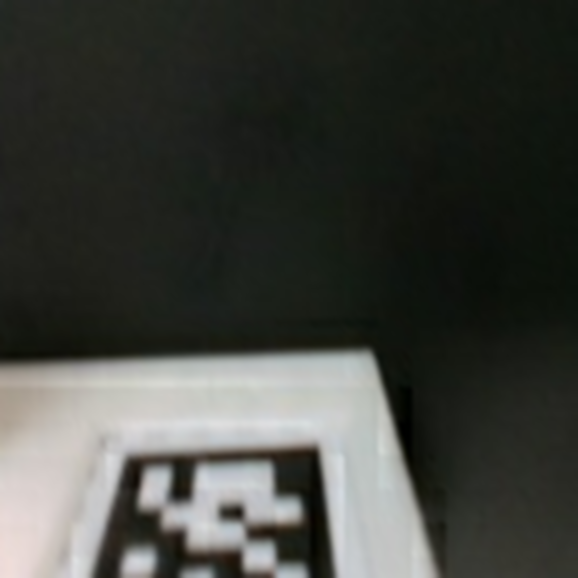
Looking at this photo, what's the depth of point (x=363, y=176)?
Approximately 0.086 m.

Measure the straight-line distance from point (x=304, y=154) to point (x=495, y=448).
Approximately 0.035 m.

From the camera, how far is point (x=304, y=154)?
Approximately 0.085 m.

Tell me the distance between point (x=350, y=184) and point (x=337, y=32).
Approximately 0.011 m.

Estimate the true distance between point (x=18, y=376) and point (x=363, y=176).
Approximately 0.047 m.

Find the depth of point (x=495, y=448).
Approximately 0.092 m.

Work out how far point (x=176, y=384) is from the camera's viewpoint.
Approximately 0.085 m.

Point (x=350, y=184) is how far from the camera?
Approximately 0.086 m.

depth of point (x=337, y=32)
Approximately 0.083 m.

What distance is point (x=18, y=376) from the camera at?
Approximately 0.087 m.

